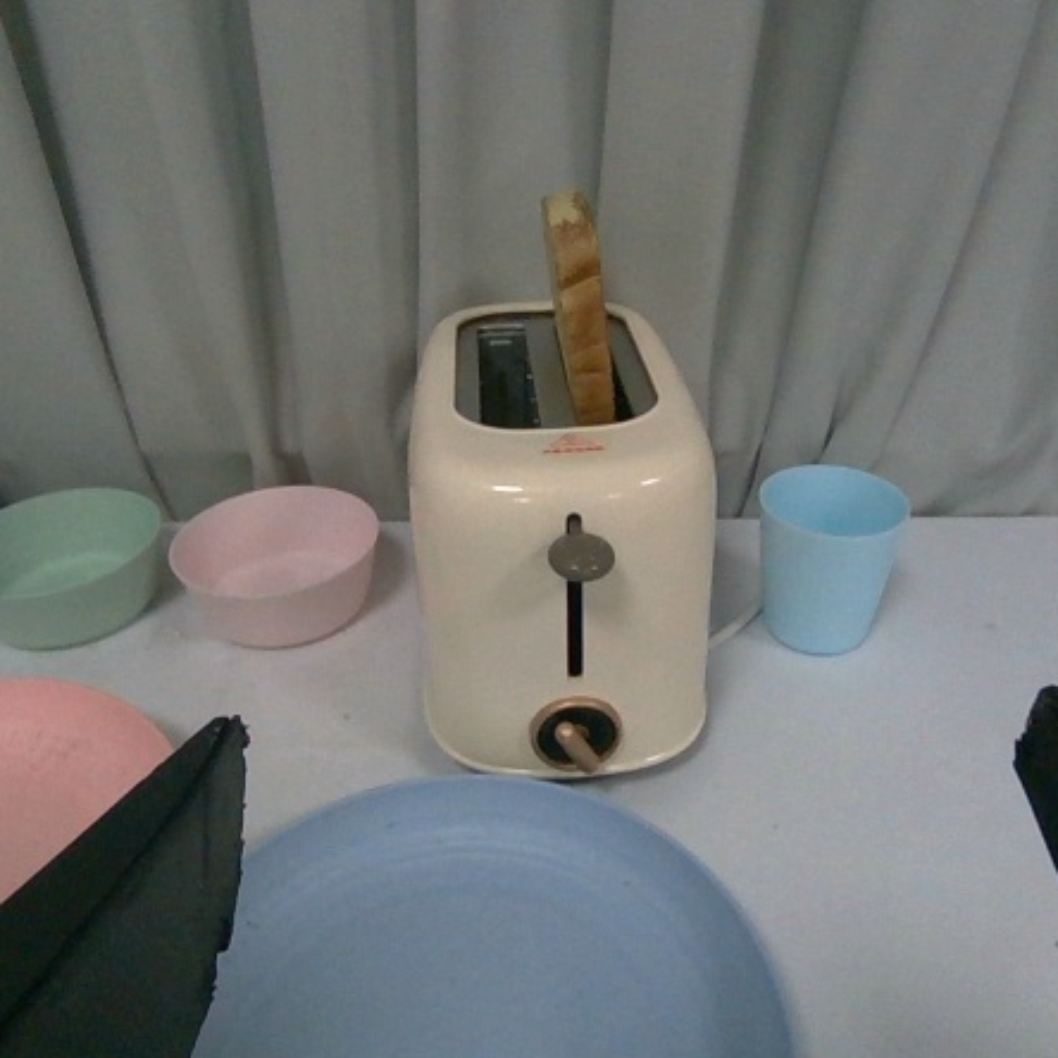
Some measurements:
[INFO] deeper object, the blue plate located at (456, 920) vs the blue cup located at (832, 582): The blue cup.
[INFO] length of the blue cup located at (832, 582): 10.3 cm.
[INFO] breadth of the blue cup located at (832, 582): 6.6 cm.
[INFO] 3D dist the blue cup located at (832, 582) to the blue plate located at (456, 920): 25.1 cm.
